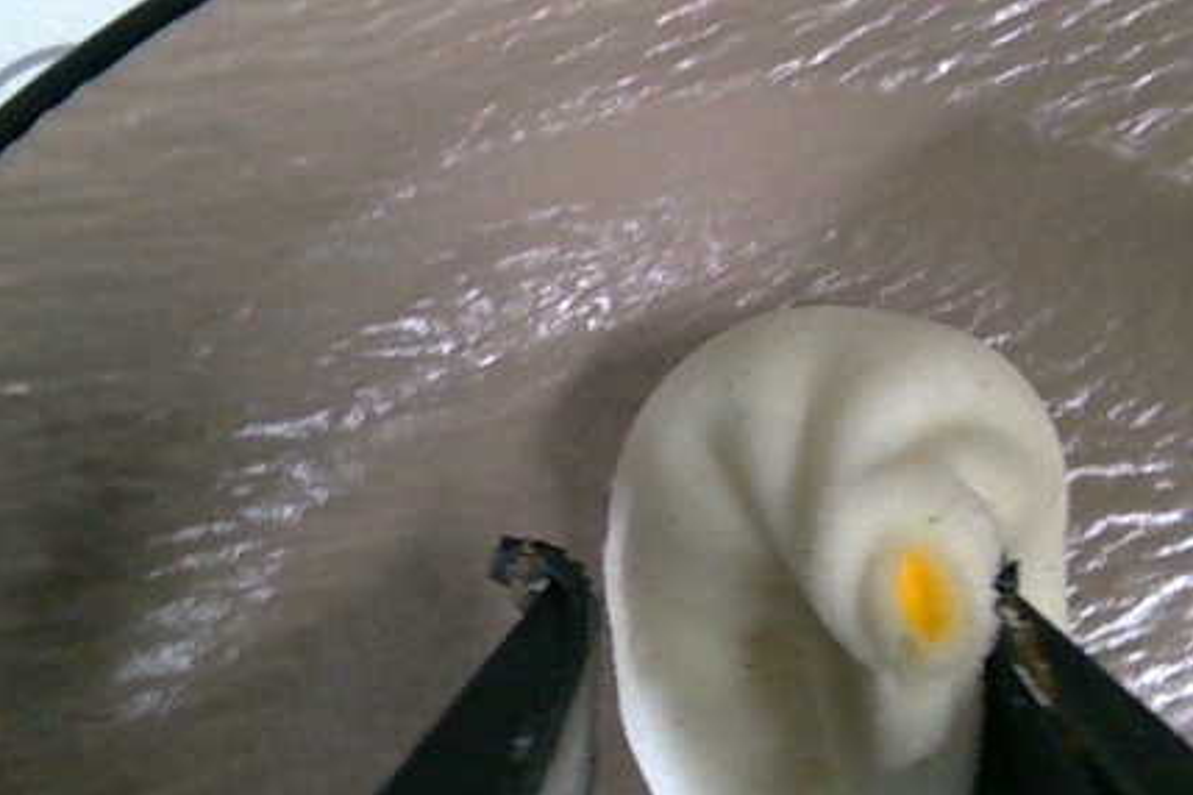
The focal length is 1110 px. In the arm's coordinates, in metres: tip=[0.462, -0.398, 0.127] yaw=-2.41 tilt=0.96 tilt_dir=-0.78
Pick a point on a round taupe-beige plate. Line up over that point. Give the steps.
Round taupe-beige plate: at (312, 309)
Spot straight below the gripper: (773, 570)
Error right in the picture ≈ -0.051 m
Error up in the picture ≈ 0.031 m
Picture right, in the arm's axes = (cos(yaw), sin(yaw)) = (cos(-2.41), sin(-2.41)) = (-0.744, -0.668)
Picture up, in the arm's axes = (-sin(yaw), cos(yaw)) = (0.668, -0.744)
Move = error right * picture right + error up * picture up = -0.051 * (-0.744, -0.668) + 0.031 * (0.668, -0.744) = (0.059, 0.011) m
New position = tip + move = (0.462, -0.398) + (0.059, 0.011) = (0.521, -0.387) m
Length of the move = sqrt(0.059^2 + 0.011^2) = 0.060 m
Already lined up (within 0.02 m)? 0.060 >= 0.02, so no
